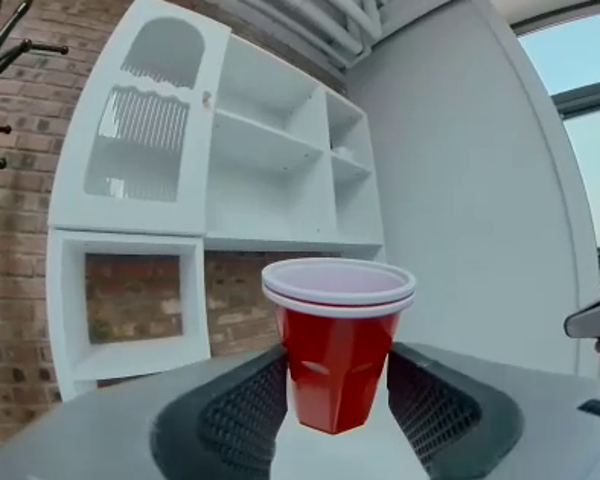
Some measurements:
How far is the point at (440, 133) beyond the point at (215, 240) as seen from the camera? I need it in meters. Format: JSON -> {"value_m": 0.443}
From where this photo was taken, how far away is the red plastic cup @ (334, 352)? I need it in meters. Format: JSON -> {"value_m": 0.098}
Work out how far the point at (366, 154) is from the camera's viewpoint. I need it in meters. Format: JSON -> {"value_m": 0.983}
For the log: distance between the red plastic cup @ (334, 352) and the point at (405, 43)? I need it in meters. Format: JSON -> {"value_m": 1.827}
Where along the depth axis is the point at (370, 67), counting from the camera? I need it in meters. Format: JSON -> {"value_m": 1.354}
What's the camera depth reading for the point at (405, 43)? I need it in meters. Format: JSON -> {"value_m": 1.129}
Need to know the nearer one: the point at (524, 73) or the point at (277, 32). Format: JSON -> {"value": "point at (524, 73)"}
